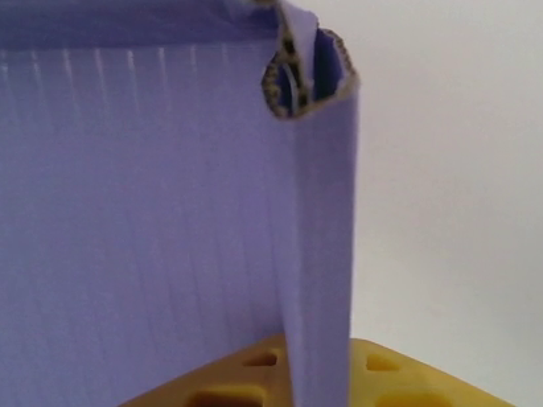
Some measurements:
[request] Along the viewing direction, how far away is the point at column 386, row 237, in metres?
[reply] Somewhere near 0.352 m.
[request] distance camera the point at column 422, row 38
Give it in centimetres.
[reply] Depth: 43.8 cm.
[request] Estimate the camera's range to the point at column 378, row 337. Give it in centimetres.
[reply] It's about 31.9 cm away.
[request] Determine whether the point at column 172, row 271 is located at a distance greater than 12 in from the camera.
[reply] no
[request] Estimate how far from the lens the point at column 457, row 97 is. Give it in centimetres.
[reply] That's 39.8 cm.
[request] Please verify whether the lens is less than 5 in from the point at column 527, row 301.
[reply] no
